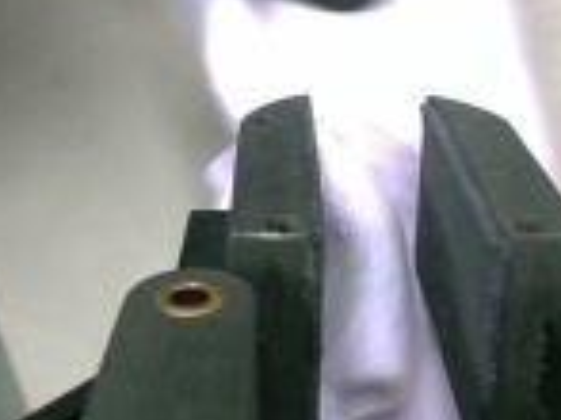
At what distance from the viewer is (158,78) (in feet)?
0.561

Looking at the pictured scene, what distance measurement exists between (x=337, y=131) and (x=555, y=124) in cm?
5.9

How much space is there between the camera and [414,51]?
0.109 metres

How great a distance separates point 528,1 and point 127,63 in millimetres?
83

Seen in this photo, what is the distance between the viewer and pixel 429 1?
111mm

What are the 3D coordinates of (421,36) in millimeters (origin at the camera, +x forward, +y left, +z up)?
(110, -19, 23)

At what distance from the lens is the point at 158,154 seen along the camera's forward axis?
0.533 ft

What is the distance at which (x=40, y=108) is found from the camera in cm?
17.3

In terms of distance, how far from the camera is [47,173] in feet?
0.543

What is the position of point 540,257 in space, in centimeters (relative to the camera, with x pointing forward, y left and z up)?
(7.0, -2.2, -0.4)

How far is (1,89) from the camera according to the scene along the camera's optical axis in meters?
0.178

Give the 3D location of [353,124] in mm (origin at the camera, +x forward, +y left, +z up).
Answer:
(106, -9, 11)

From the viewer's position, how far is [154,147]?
163 mm

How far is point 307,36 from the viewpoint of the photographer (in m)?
0.110
